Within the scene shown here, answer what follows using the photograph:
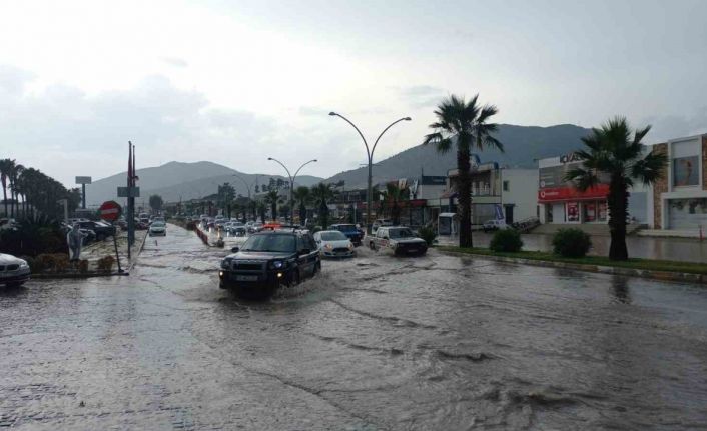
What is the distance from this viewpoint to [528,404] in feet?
19.7

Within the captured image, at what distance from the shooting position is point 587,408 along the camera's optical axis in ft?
19.2

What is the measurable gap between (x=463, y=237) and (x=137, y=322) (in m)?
23.2

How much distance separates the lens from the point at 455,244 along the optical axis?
38.3 m

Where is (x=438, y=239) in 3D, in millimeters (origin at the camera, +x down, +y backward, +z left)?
(1832, -46188, -6449)

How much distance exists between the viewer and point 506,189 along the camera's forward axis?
66.8 m

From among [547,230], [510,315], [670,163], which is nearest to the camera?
[510,315]

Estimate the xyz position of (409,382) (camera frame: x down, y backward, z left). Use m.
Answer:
(1.88, -6.81, -0.62)

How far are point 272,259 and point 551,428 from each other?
936 centimetres

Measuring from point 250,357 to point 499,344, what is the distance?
3.58 metres

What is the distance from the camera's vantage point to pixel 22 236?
78.8 ft

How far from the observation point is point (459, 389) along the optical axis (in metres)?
6.55

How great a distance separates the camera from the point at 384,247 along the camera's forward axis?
3119 centimetres

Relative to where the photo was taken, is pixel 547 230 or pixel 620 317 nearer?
pixel 620 317

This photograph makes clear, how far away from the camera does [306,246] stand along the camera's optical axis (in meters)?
16.5

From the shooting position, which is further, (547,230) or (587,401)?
(547,230)

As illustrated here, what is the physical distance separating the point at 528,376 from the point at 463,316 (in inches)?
169

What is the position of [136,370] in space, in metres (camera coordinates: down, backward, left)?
(1.88, -7.36, 2.63)

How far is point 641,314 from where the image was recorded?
452 inches

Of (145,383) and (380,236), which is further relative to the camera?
(380,236)

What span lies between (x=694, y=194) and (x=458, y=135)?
71.1 feet

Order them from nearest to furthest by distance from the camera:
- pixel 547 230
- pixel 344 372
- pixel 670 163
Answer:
pixel 344 372 < pixel 670 163 < pixel 547 230

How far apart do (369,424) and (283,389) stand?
1.43m
